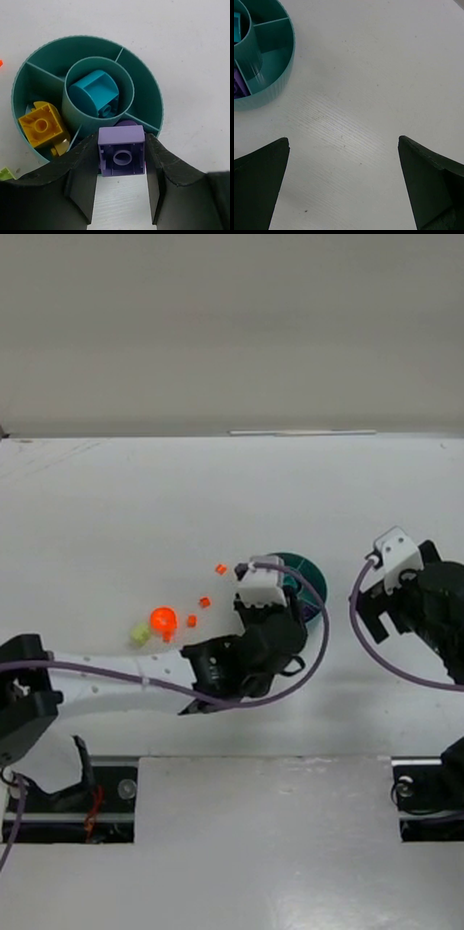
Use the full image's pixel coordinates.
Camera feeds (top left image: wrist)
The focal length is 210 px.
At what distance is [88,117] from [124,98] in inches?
1.96

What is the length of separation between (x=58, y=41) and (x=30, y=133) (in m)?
0.097

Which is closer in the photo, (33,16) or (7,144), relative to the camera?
(7,144)

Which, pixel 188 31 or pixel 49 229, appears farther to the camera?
pixel 188 31

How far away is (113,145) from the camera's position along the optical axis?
14.2cm

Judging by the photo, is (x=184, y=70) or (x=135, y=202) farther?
(x=184, y=70)

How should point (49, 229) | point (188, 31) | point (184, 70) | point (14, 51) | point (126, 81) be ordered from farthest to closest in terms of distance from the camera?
point (188, 31)
point (184, 70)
point (14, 51)
point (126, 81)
point (49, 229)

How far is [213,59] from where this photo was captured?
1.340 ft

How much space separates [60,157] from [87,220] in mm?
37

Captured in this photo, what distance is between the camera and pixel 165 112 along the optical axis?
1.089 feet

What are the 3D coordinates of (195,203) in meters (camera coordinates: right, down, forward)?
(0.018, 0.020, 0.045)

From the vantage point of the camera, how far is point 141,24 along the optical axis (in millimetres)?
387

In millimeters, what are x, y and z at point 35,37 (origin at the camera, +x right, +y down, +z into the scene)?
(-119, -116, 315)

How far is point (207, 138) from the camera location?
33.7 centimetres

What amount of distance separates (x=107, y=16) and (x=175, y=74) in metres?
0.162

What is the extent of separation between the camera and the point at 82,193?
98 millimetres

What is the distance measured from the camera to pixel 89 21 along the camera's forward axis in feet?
1.163

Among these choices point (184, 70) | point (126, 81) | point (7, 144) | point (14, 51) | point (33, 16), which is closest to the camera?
point (126, 81)

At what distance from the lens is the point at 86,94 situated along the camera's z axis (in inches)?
7.20

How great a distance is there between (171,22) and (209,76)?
0.136 meters

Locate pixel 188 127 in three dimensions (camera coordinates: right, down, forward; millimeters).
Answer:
(123, 21, 335)

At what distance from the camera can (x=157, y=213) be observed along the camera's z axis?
8.7 cm

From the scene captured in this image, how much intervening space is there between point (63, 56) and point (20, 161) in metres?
0.135
